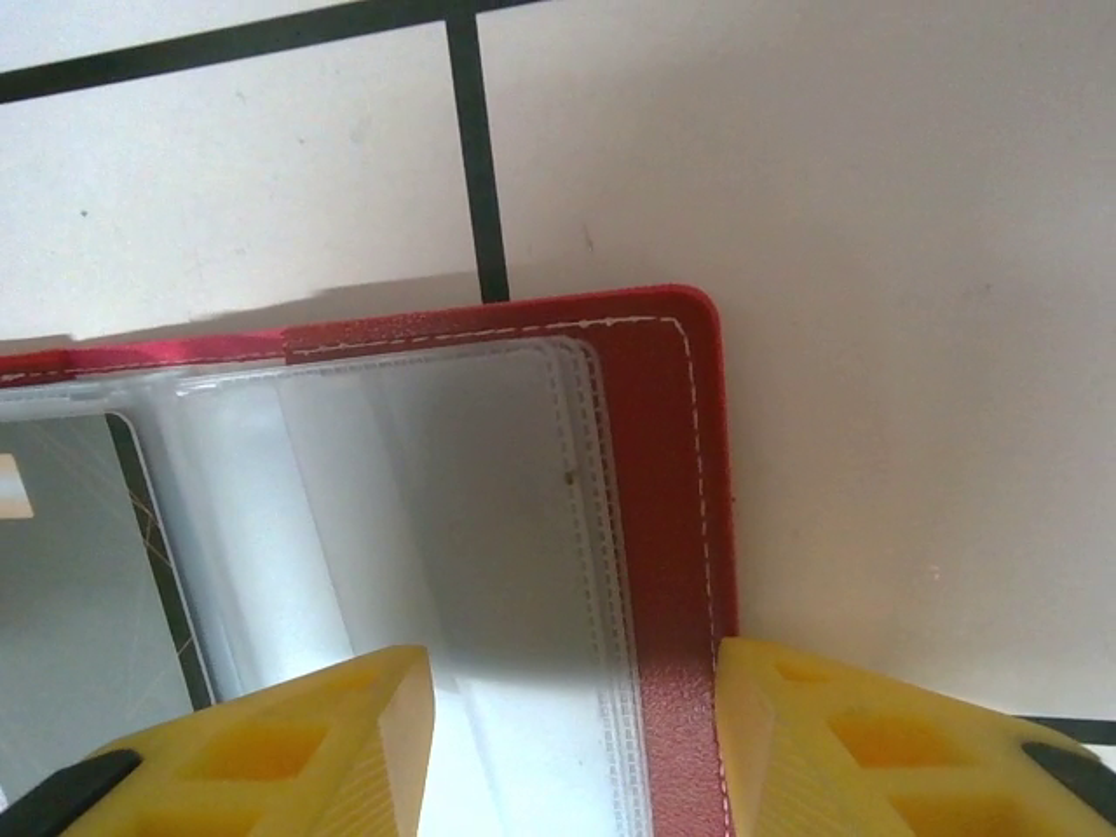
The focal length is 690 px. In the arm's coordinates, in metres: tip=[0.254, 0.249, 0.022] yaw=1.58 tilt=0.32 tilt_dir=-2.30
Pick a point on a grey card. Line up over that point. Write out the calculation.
Grey card: at (70, 578)
Where the gripper would land: (584, 649)
Offset right in the image ≈ -0.087 m
Offset up in the image ≈ 0.006 m
Image right, in the arm's axes = (cos(yaw), sin(yaw)) = (cos(1.58), sin(1.58)) = (-0.009, 1.000)
Image up, in the arm's axes = (-sin(yaw), cos(yaw)) = (-1.000, -0.009)
Move = offset right × image right + offset up × image up = -0.087 × (-0.009, 1.000) + 0.006 × (-1.000, -0.009) = (-0.005, -0.087) m
Target = tip + move = (0.254, 0.249) + (-0.005, -0.087) = (0.249, 0.162) m
Length of the move = √((-0.005)² + (-0.087)²) = 0.087 m
Lined up before moving (within 0.02 m)? 0.087 ≥ 0.02, so no
